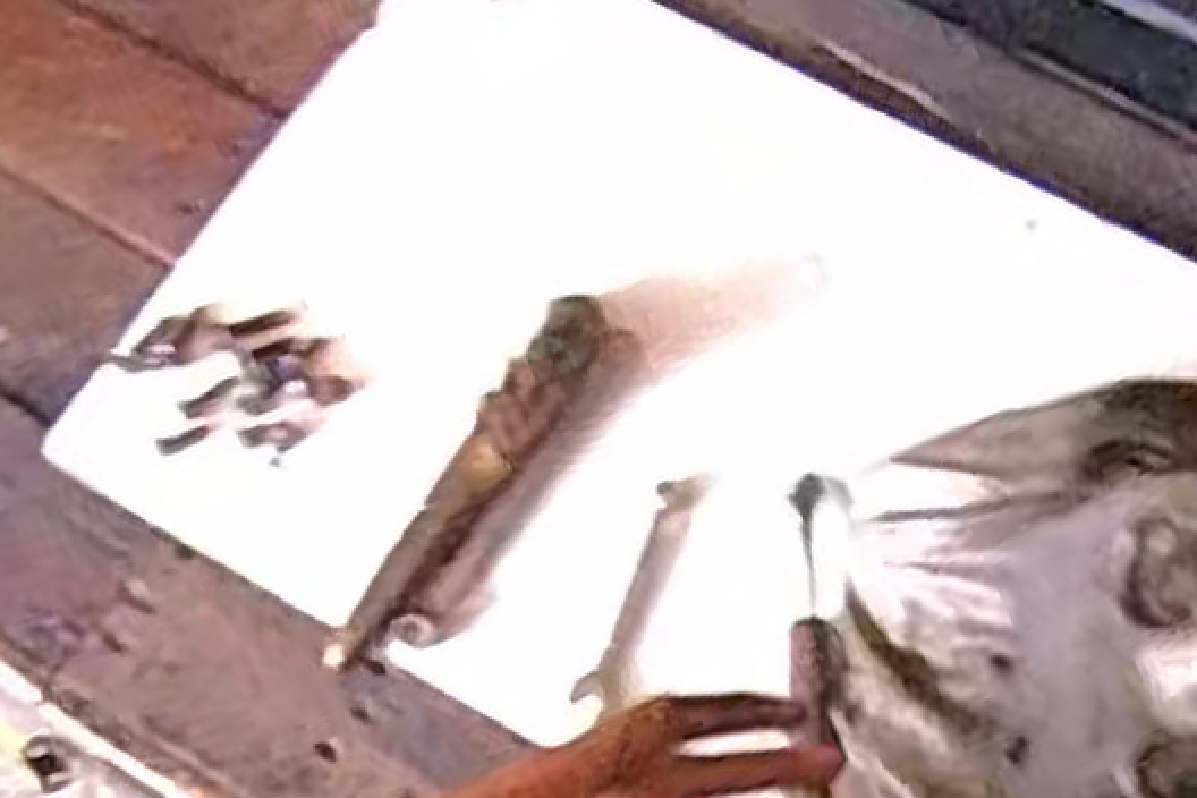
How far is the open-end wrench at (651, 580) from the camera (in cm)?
80.5
